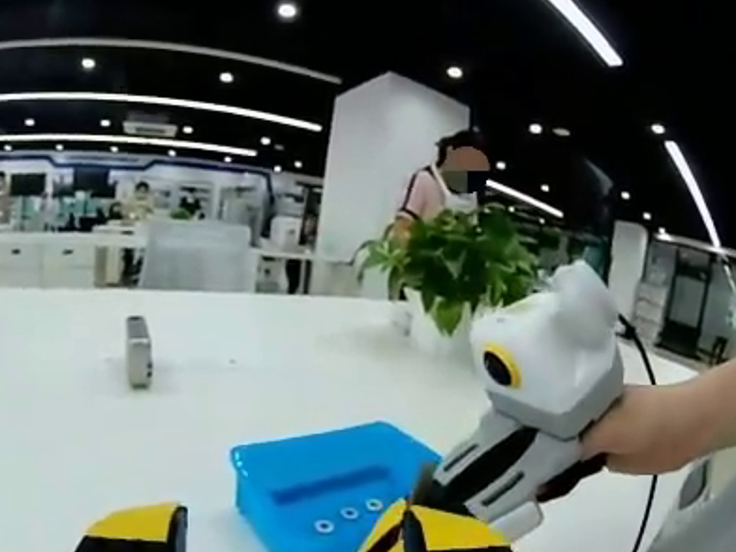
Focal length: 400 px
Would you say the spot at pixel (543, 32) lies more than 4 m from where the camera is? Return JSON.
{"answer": false}
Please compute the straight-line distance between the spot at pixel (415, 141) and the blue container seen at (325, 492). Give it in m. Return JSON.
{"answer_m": 3.39}
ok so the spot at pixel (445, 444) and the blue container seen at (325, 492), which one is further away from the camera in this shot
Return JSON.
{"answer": "spot at pixel (445, 444)"}
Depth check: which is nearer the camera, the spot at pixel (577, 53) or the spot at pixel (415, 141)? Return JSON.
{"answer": "spot at pixel (577, 53)"}
